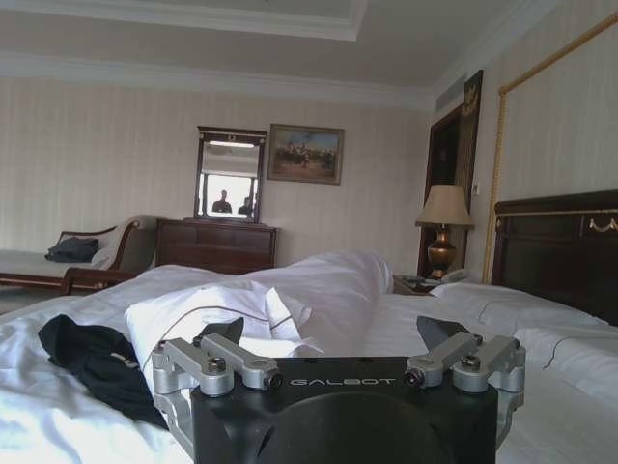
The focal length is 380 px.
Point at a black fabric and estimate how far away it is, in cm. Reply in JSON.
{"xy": [71, 250], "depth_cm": 356.8}
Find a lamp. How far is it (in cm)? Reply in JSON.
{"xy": [445, 210], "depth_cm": 279.0}
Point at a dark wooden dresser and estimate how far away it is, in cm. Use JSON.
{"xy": [219, 246], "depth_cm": 368.9}
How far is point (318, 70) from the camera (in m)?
3.834
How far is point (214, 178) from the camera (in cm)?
410.2
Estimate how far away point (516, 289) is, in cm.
220.3
